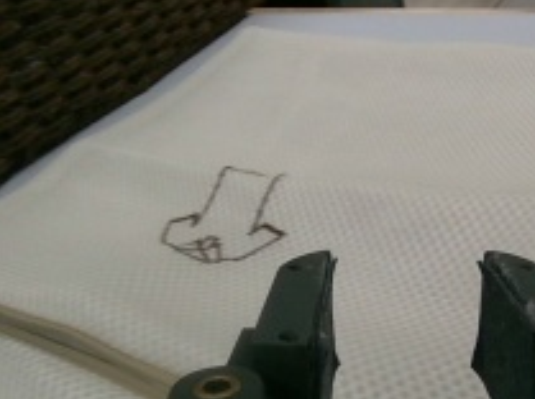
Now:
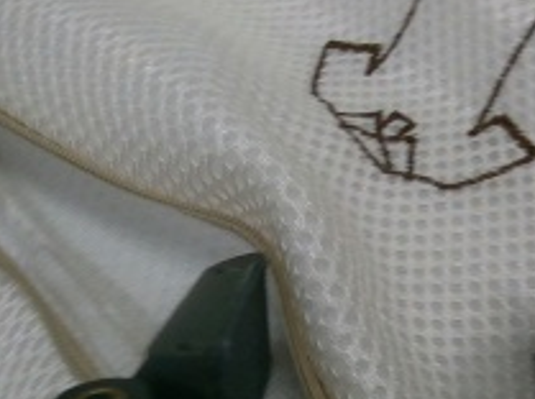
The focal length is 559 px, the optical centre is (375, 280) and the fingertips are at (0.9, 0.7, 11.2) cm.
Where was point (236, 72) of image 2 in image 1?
[120, 248]
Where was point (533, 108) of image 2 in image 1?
[278, 217]
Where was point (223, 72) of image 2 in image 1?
[113, 251]
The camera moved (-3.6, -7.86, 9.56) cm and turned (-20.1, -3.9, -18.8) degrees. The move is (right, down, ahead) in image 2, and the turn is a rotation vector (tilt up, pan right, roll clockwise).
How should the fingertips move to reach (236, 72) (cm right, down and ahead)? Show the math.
In image 1: (120, 248)
Lens distortion: small
Corrected for the turn = (120, 248) rotated by (20.1, 3.9, 18.8) degrees = (198, -39)
Shift in y = -39 − 72 = -111 px
Pixels from centre = -39 − 280 = -319 px
Depth = (focal length × move down − pixels from centre × move ahead) / shift = (559 × (-7.86) − (-319) × 9.56) / (-111) = (-4393.74 − (-3049.64)) / (-111) = -1344.1 / (-111) = 12.1 cm
Right of the camera = (x − centre x) × depth / focal length = (236 − 375) × 12.1 / 559 = -3.0 cm
Down from the camera = (y − centre y) × depth / focal length = (72 − 280) × 12.1 / 559 = -4.5 cm
Offset = (right, down, depth) − fingertips = (-3.0, -4.5, 12.1) − (0.9, 0.7, 11.2) = (-3.9, -5.2, 0.9) cm
Between the fingers? no
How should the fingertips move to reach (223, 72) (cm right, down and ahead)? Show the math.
In image 1: (113, 251)
Lens distortion: small
Corrected for the turn = (113, 251) rotated by (20.1, 3.9, 18.8) degrees = (190, -38)
Shift in y = -38 − 72 = -110 px
Pixels from centre = -38 − 280 = -318 px
Depth = (focal length × move down − pixels from centre × move ahead) / shift = (559 × (-7.86) − (-318) × 9.56) / (-110) = (-4393.74 − (-3040.08)) / (-110) = -1353.66 / (-110) = 12.3 cm
Right of the camera = (x − centre x) × depth / focal length = (223 − 375) × 12.3 / 559 = -3.3 cm
Down from the camera = (y − centre y) × depth / focal length = (72 − 280) × 12.3 / 559 = -4.6 cm
Offset = (right, down, depth) − fingertips = (-3.3, -4.6, 12.3) − (0.9, 0.7, 11.2) = (-4.2, -5.3, 1.1) cm
Between the fingers? no
